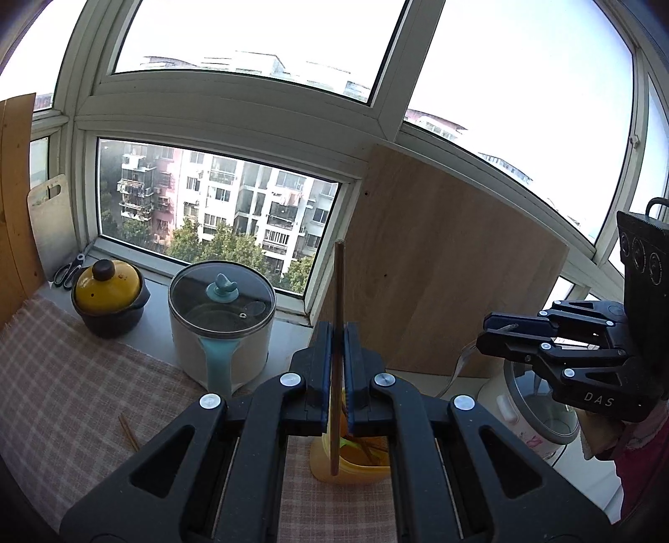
Input: From the camera, how far is pixel (x=219, y=281)? Measure in inches. No need to be exact. Tell me briefly.
Output: It's roughly 13 inches from the lens.
Input: Measure how far pixel (x=168, y=405) and pixel (x=321, y=88) are from each other. Measure in inches. No need to be exact. Tell me briefly.
Output: Straight line: 22 inches.
Input: Estimate the real-world distance between pixel (x=536, y=174) and pixel (x=312, y=138). Measure in inches. No need to be exact. Tell me briefly.
Output: Roughly 21 inches.
